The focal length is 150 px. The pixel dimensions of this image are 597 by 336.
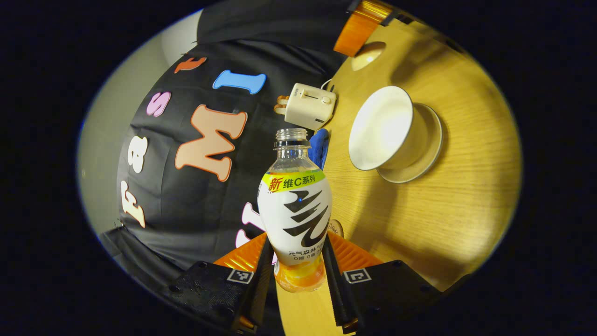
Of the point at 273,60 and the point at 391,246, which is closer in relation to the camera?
the point at 391,246

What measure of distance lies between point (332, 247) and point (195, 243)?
2.563 feet

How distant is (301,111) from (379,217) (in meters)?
0.39

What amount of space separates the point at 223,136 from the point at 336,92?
53.8 cm

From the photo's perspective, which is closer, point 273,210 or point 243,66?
point 273,210

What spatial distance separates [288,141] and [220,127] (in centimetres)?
66.5

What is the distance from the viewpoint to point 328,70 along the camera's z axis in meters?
0.64

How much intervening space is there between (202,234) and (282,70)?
3.478ft

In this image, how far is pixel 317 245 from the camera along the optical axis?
10.1 centimetres

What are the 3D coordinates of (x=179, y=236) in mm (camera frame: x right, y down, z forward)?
(-621, 389, 525)

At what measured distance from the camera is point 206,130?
60.2cm

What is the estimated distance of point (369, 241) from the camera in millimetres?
147

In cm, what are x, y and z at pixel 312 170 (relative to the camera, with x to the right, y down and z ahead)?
(1.0, -0.1, 9.8)

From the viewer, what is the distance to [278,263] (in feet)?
0.38

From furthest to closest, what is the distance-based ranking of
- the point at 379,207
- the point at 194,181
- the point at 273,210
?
the point at 194,181, the point at 379,207, the point at 273,210

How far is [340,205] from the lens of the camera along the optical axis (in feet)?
0.83

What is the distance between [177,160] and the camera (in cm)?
55.6

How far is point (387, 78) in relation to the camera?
0.18 m

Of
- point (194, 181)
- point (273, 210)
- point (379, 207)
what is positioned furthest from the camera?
point (194, 181)

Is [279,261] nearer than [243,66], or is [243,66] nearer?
[279,261]

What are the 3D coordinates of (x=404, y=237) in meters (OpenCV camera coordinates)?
(0.100, 0.072, 0.101)

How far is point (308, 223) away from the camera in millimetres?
89

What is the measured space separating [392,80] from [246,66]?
83.0 cm
